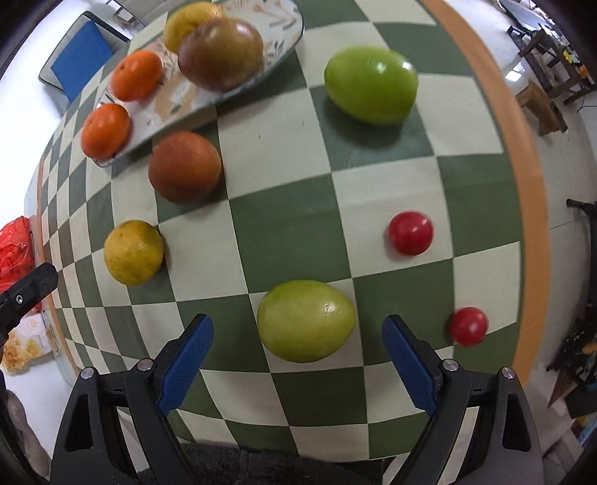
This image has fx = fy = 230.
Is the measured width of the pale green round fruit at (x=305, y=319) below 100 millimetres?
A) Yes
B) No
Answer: A
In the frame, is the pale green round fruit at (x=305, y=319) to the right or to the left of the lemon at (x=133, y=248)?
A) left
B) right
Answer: B
